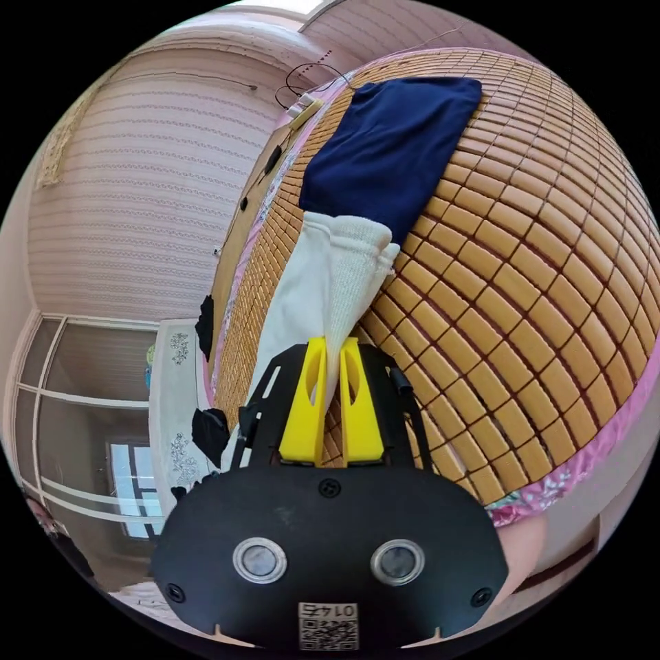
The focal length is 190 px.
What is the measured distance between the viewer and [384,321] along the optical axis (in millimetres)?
192

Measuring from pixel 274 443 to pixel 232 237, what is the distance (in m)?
1.326

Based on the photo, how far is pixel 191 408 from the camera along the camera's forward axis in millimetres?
1181

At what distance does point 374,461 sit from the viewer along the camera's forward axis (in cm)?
5.7

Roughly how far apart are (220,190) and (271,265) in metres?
1.301

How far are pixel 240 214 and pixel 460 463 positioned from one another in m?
1.354

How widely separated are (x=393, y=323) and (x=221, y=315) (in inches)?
41.96

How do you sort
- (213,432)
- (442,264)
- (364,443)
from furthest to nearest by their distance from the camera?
(213,432) → (442,264) → (364,443)

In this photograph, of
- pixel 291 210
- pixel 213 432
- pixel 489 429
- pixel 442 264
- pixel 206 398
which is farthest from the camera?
pixel 206 398

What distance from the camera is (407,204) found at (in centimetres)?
15.4

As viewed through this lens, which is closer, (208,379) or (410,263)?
(410,263)

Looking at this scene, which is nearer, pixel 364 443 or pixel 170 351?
pixel 364 443

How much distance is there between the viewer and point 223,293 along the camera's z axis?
102.5 centimetres

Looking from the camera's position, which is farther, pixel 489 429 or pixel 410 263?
pixel 410 263

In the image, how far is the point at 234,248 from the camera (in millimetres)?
897

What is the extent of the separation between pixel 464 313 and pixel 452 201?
10.6 cm

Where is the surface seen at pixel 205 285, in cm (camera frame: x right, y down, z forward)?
(-119.0, -48.0, 155.9)

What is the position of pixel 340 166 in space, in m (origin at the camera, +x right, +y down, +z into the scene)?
(0.011, -0.218, 0.191)

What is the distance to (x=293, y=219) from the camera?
37.9cm

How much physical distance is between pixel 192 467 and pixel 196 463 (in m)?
0.044

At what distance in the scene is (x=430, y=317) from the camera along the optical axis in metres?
0.155

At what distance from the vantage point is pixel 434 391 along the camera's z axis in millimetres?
147

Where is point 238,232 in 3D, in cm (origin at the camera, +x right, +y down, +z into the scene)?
(-51.3, -57.1, 89.4)
